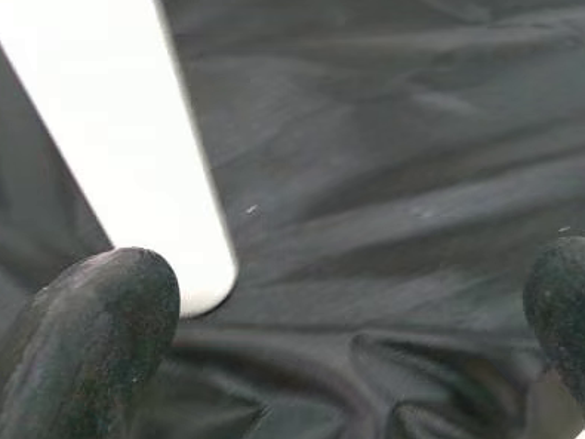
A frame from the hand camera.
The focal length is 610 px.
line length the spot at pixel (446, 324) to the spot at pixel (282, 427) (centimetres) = 4.8
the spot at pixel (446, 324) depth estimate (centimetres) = 15.0
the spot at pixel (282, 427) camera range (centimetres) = 13.7
